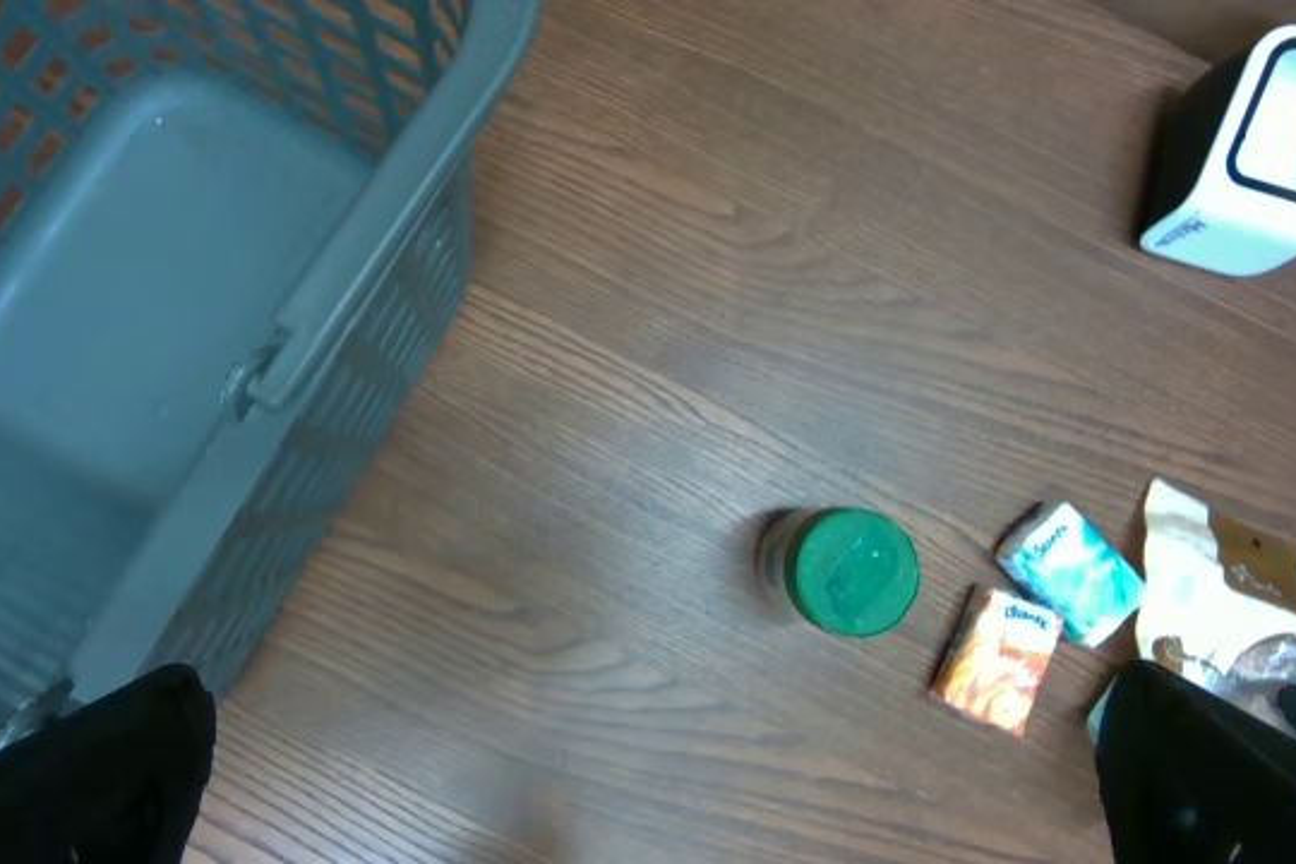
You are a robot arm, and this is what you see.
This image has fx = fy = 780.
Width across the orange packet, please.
roughly 5.3 centimetres
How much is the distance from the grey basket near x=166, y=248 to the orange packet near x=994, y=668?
The distance is about 55.2 centimetres.
